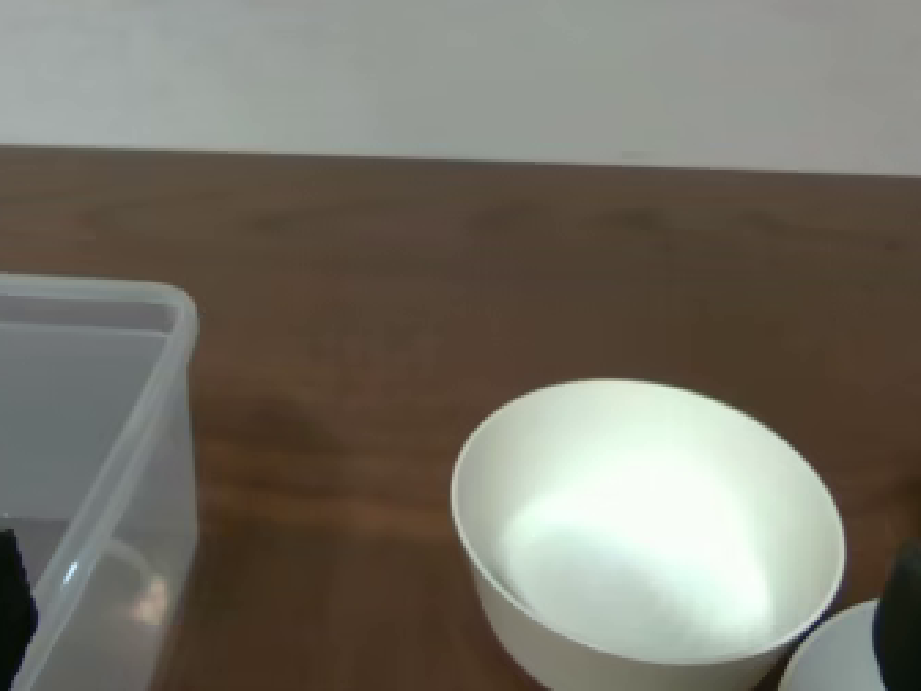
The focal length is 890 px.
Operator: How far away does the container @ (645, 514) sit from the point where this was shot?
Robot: 13.0 in
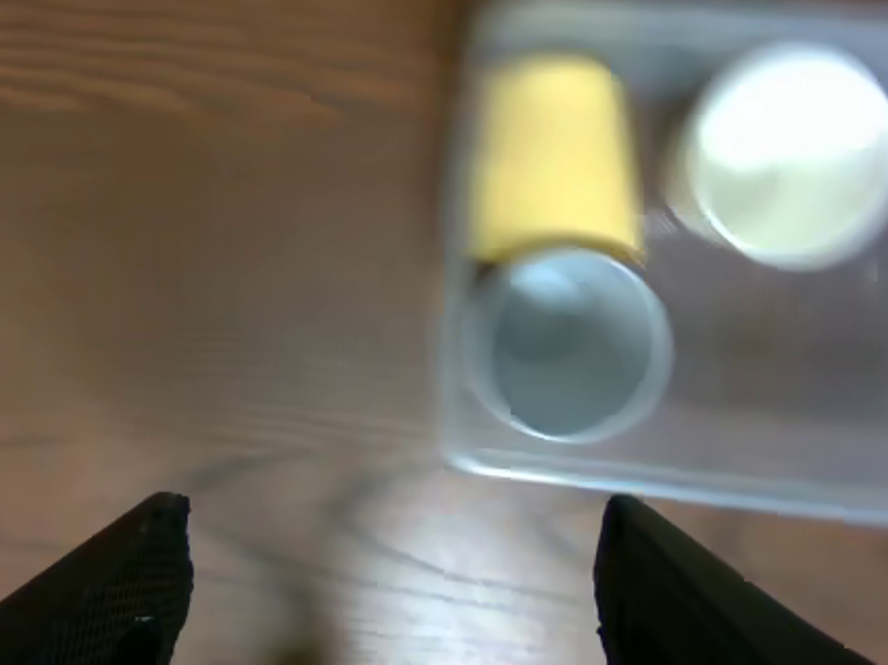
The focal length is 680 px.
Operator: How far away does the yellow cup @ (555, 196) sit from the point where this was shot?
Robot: 11.0 in
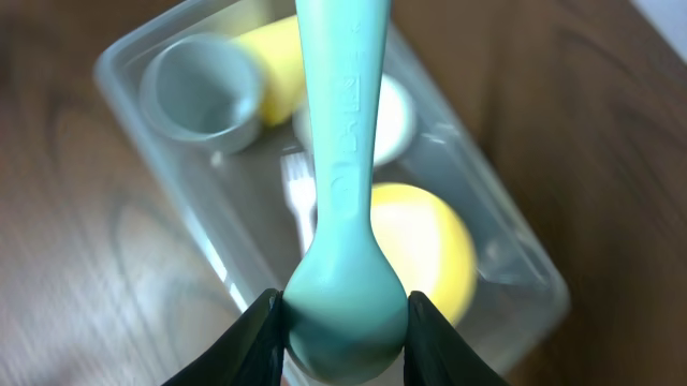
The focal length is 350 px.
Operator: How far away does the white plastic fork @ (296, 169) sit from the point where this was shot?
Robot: 12.9 in
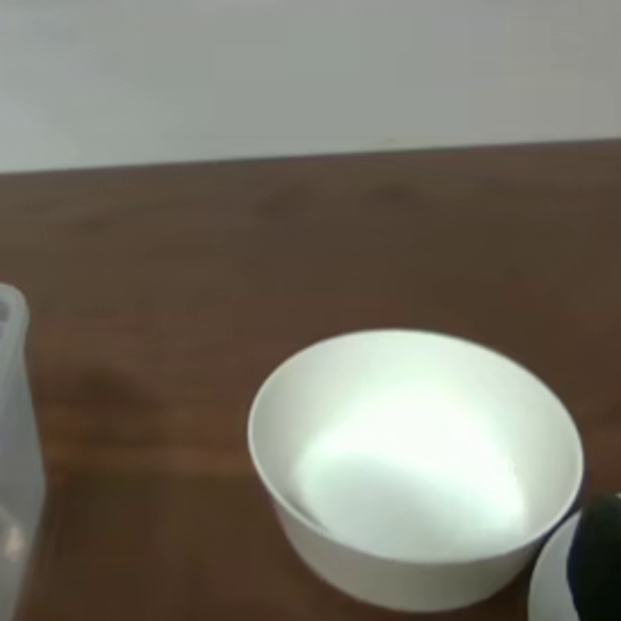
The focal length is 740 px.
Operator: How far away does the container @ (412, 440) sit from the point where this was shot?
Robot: 12.9 in
